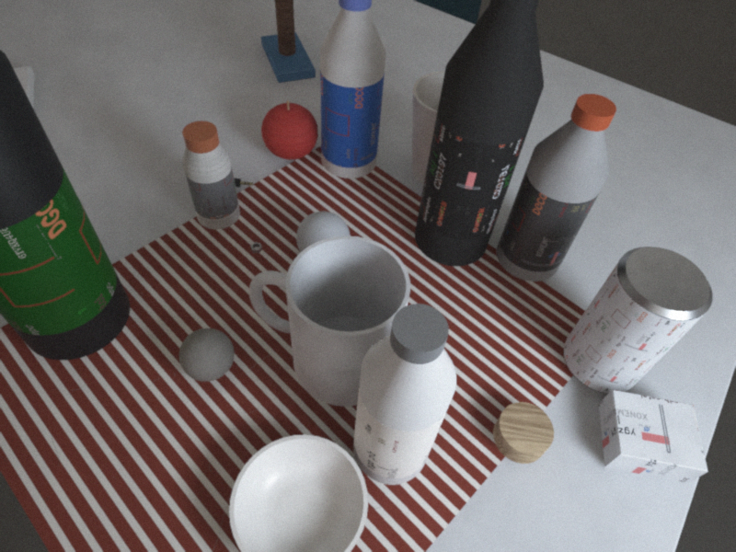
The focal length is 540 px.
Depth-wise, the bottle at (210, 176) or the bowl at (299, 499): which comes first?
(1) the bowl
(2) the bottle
1
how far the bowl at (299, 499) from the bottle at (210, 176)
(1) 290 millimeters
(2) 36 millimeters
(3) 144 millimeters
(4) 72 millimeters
1
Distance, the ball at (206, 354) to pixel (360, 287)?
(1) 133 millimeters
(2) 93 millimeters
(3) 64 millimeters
1
